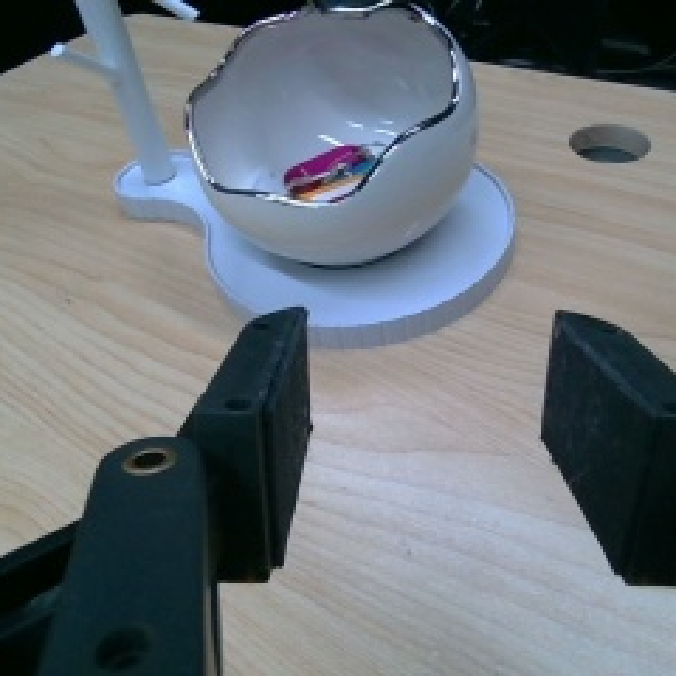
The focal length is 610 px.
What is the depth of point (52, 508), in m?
0.24
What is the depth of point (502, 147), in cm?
39.9
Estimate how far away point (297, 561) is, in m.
0.22
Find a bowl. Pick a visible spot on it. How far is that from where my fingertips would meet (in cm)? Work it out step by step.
Where the fingertips would meet: pixel (427, 373), depth ≈ 11.2 cm
Bowl: pixel (333, 105), depth ≈ 34.0 cm
Ahead = object depth − fingertip depth = 34.0 − 11.2 = 22.8 cm
Right of the fingertips ≈ -3.4 cm
Down from the fingertips ≈ -13.6 cm
Total distance = √(ahead² + right² + down²) = √(22.8² + (-3.4)² + (-13.6)²) = 26.8 cm
